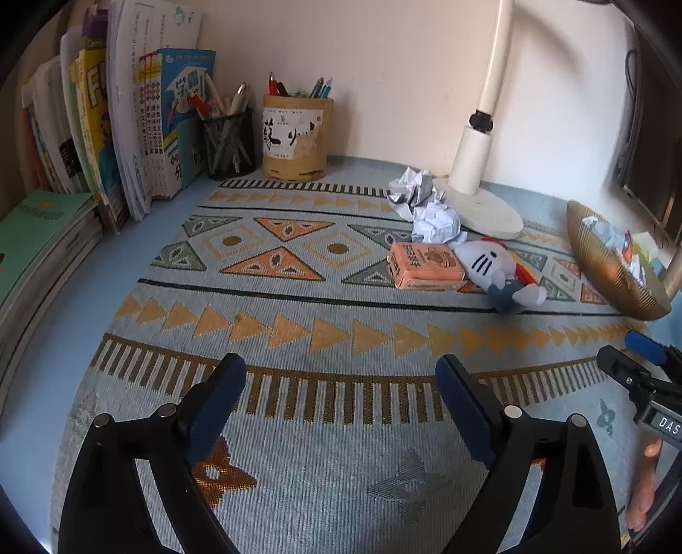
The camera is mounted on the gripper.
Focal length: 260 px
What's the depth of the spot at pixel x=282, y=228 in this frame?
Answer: About 9.6 in
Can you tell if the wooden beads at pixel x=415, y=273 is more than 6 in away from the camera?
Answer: I'd need a view that shows the wooden beads, and this one doesn't.
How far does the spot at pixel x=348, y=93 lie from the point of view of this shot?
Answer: About 12.3 in
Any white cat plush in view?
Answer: Yes
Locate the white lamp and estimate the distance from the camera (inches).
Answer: x=481, y=200, 13.0 in
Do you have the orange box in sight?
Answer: Yes
